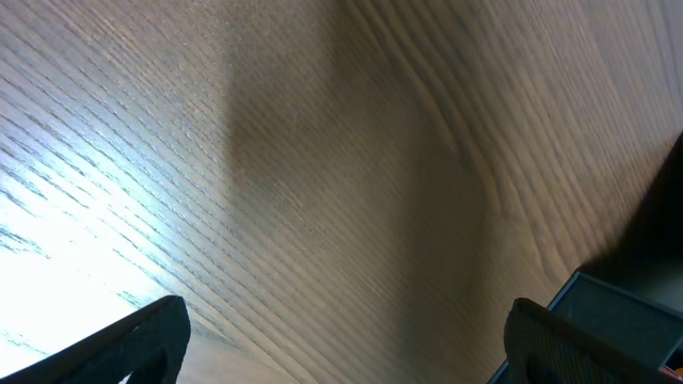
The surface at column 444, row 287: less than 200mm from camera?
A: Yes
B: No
B
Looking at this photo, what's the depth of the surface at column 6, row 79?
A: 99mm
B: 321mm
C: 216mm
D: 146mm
D
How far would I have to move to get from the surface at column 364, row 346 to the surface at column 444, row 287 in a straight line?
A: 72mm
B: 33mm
A
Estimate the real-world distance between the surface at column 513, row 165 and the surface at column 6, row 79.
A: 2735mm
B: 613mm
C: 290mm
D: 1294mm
C
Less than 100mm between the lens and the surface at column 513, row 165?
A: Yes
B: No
B
